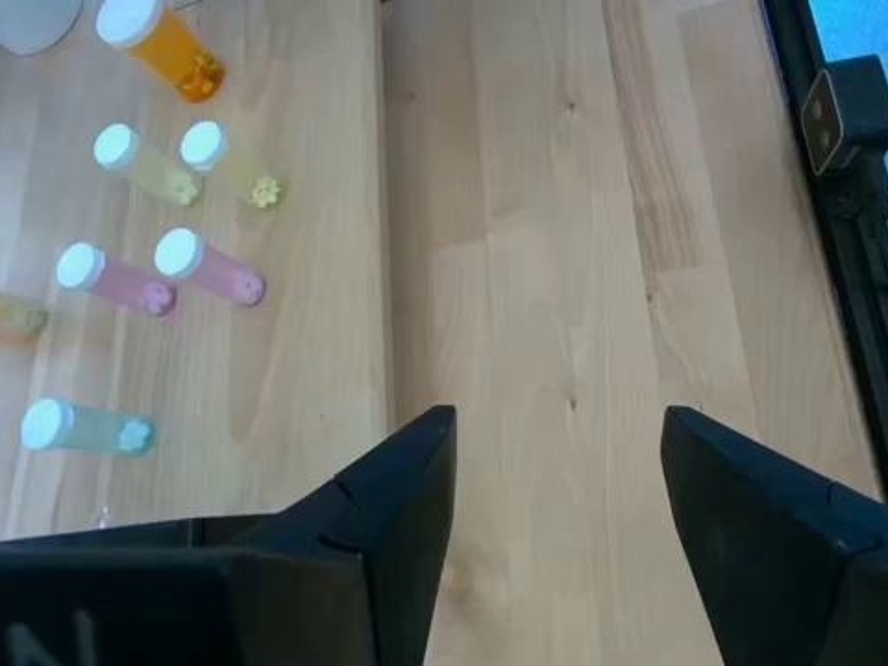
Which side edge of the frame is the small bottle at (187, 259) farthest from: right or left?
right
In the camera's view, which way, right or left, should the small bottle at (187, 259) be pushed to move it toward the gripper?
right
